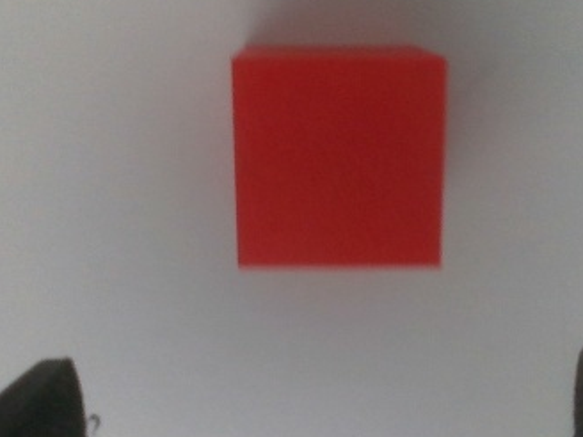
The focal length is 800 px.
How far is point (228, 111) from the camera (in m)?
0.229
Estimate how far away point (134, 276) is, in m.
0.240
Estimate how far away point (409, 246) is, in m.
0.180
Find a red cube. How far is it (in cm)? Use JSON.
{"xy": [340, 160], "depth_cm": 17.6}
